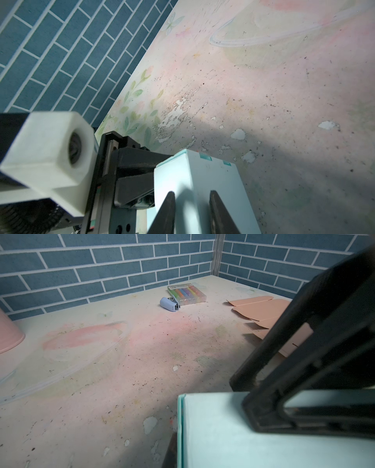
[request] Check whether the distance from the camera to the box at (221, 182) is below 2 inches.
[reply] no
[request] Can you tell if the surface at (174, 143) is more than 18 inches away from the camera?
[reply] no
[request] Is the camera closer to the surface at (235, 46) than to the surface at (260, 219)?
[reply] no
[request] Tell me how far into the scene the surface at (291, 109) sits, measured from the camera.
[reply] 7.2 inches
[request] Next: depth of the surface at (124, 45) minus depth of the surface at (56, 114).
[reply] 18.0 inches
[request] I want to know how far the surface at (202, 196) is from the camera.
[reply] 3.8 inches
